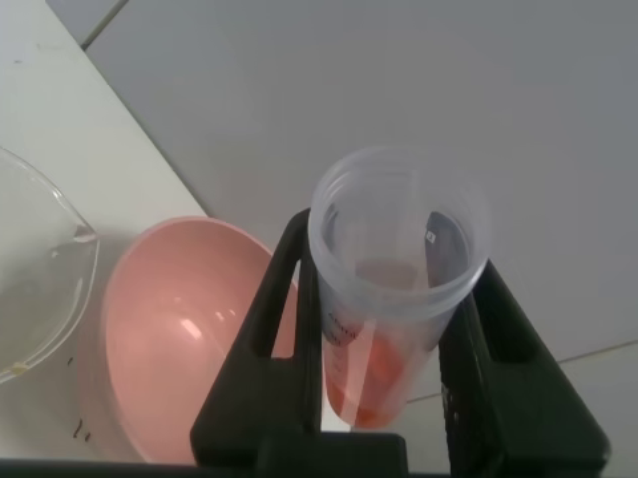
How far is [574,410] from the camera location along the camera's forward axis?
65 millimetres

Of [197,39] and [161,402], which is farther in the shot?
[197,39]

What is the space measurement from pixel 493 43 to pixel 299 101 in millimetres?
128

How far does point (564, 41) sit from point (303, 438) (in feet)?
0.867

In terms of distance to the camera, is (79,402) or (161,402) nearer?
(79,402)

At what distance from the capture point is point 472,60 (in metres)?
0.255

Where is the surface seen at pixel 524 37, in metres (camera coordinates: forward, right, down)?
(0.242, 0.118, -0.116)

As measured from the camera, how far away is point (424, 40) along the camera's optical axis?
0.259 m

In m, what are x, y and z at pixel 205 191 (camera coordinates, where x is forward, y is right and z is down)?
(0.357, -0.092, -0.038)

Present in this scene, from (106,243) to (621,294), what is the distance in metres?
0.348

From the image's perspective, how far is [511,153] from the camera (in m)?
0.271

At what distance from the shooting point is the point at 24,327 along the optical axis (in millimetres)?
222

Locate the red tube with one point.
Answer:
[382,287]

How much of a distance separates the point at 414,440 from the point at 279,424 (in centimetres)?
40.0

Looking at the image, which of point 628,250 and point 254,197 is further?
point 254,197

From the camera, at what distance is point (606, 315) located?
0.297 metres

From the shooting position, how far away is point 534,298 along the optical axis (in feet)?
1.016

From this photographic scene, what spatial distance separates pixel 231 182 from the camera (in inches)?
13.61
